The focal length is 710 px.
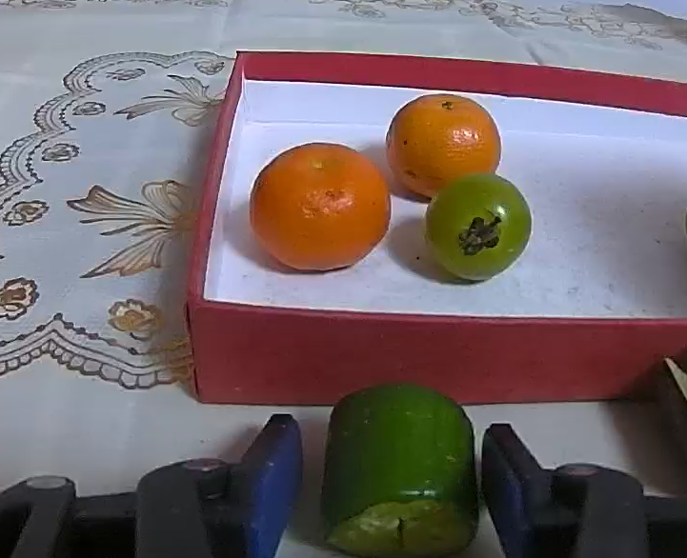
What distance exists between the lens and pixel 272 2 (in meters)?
0.50

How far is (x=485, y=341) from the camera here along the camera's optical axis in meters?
0.17

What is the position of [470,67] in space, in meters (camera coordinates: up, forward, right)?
(0.101, 0.324, 0.059)

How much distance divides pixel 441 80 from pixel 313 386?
0.20m

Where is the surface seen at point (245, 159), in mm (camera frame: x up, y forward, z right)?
(50, 295, -42)

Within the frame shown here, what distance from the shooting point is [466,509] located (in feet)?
0.43

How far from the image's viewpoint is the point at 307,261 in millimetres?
223

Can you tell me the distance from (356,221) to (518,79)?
6.09 inches

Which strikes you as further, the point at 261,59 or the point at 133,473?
the point at 261,59

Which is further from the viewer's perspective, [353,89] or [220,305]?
[353,89]

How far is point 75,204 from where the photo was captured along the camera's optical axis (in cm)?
26.2

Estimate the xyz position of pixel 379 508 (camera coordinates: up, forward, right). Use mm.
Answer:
(-42, 127, 6)

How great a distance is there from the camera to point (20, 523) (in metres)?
0.09

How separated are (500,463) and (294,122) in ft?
0.76

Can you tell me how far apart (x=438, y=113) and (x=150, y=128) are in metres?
0.14

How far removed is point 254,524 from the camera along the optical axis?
0.10 metres

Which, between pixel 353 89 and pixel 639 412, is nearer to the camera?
pixel 639 412

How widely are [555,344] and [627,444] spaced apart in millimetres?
37

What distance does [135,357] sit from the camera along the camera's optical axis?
0.20m

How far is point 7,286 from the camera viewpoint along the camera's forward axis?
0.713 feet

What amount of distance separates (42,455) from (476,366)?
11.3 centimetres

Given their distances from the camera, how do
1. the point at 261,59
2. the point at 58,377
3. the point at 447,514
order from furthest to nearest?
the point at 261,59
the point at 58,377
the point at 447,514

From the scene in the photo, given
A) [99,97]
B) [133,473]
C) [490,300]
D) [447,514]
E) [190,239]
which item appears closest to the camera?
[447,514]
